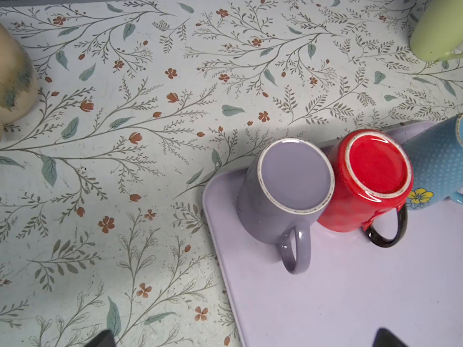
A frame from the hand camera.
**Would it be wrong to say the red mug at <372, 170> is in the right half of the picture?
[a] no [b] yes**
a

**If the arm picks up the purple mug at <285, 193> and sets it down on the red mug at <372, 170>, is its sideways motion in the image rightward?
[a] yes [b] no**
a

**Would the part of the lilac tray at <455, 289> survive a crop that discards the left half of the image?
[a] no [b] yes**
b

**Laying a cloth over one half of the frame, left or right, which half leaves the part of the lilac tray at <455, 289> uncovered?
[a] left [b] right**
a

